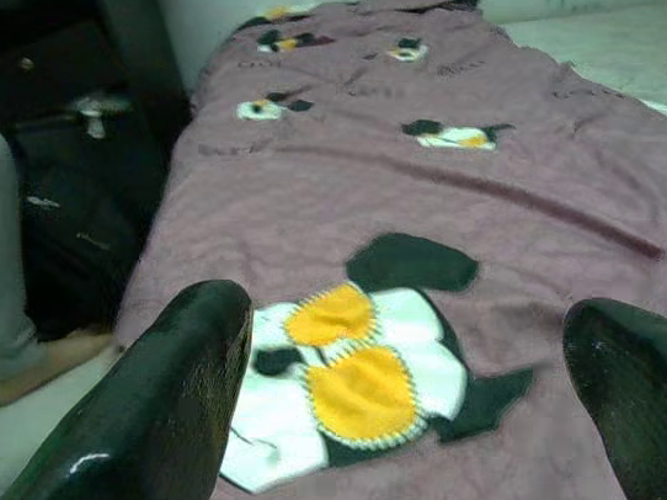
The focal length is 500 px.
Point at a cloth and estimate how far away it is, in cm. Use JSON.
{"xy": [10, 347], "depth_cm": 83.5}
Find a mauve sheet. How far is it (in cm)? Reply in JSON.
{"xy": [598, 198], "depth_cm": 45.5}
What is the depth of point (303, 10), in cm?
117.0
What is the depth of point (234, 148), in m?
0.666
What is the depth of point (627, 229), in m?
0.408
